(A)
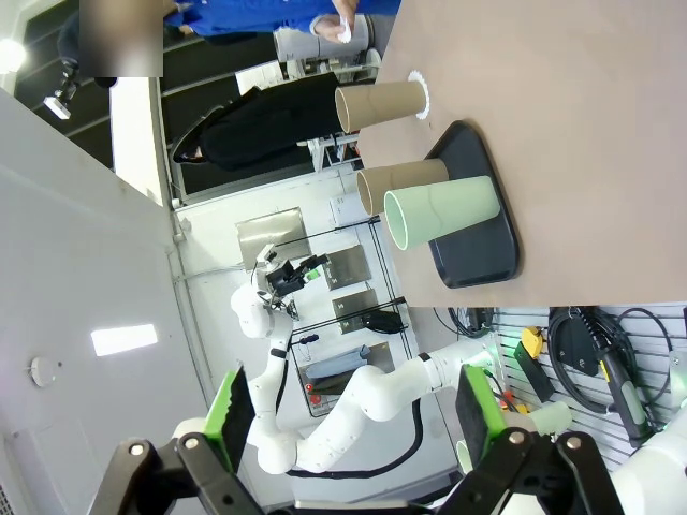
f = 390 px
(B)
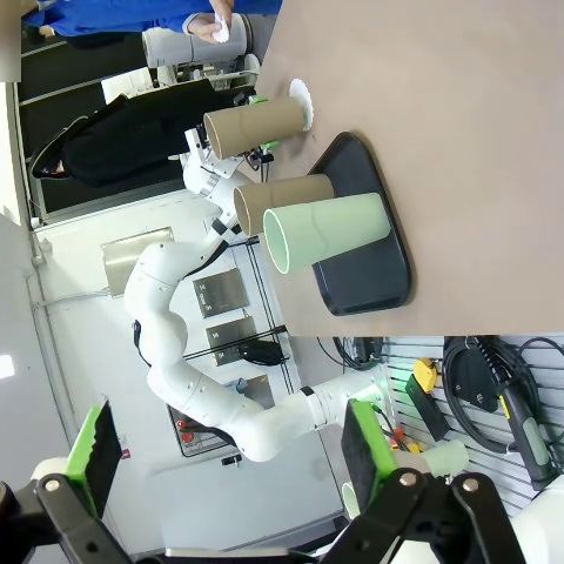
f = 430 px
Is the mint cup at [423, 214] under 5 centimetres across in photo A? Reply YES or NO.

NO

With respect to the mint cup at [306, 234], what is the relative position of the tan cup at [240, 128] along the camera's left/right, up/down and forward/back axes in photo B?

7.1 centimetres to the left; 19.7 centimetres up; 15.6 centimetres forward

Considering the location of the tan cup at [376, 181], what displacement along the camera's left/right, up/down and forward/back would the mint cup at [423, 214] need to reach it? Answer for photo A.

5.1 centimetres to the left; 7.4 centimetres up; 14.3 centimetres forward

